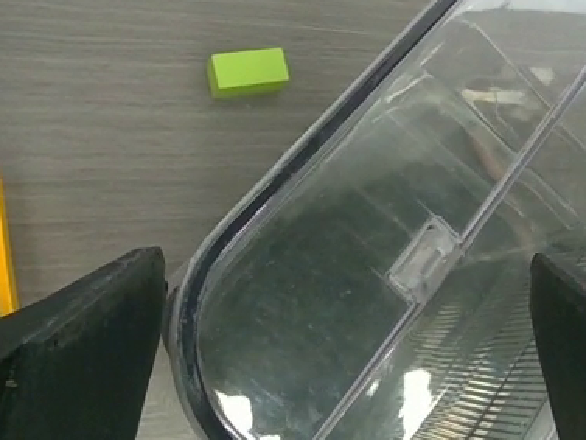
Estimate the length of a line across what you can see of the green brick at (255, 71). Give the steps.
Real size ≈ 5.4 cm
Endpoints: (208, 77), (287, 68)
Size in pixels = √((287 - 208)² + (77 - 68)²) = 80 px
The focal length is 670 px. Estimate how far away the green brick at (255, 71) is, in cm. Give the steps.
Depth = focal length · real size / size in pixels = 670 · 5.4 / 80 = 45.2 cm
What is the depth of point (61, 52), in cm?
43.8
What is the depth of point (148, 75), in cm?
45.5
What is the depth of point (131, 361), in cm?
12.6
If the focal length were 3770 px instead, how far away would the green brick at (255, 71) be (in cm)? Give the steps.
Depth = focal length · real size / size in pixels = 3770 · 5.4 / 80 = 254.5 cm
